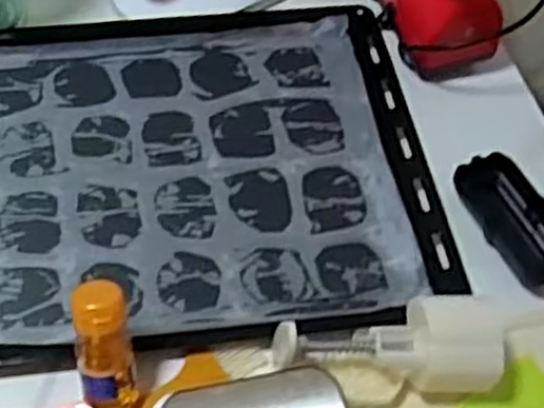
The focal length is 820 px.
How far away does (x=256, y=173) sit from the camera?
0.669 meters

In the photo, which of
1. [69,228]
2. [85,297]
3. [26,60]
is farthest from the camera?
[26,60]

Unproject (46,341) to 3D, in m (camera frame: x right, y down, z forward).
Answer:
(-0.157, 0.096, 0.560)

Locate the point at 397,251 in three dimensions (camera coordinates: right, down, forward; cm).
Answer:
(9.3, 3.6, 64.2)

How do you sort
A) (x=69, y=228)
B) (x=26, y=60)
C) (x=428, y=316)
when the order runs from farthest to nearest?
(x=26, y=60) > (x=69, y=228) > (x=428, y=316)

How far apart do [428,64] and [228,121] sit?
0.183 meters

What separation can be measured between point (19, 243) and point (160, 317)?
4.86 inches

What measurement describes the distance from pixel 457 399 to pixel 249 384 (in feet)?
0.490

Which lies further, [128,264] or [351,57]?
[351,57]

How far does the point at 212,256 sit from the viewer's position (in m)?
0.626

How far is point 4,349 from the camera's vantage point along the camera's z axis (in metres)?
0.547

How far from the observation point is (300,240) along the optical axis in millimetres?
644

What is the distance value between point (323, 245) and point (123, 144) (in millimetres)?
179

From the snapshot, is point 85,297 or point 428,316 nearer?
point 85,297

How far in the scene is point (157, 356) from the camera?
583mm

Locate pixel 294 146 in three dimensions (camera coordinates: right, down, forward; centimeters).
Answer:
(1.8, -4.8, 68.8)

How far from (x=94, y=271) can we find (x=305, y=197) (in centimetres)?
17.8

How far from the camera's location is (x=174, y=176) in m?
0.657

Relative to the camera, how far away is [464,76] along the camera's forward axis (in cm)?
76.2

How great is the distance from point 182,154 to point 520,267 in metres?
0.272

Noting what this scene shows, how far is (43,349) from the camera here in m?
0.558

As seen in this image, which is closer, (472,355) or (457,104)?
(472,355)

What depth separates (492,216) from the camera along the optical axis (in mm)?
671
